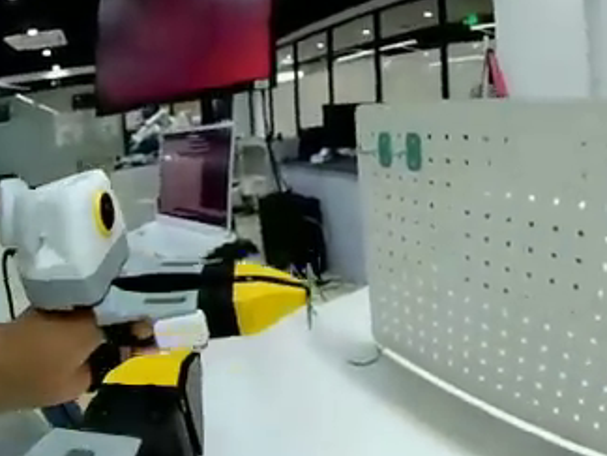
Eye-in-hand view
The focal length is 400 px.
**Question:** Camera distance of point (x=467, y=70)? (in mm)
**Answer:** 3437

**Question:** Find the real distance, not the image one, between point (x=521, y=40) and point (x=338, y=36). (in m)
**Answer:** 3.277

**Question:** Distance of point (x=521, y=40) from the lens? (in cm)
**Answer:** 217.9

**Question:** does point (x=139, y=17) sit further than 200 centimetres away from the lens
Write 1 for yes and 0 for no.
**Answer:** 0

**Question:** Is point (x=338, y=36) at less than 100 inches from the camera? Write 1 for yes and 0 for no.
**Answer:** 0

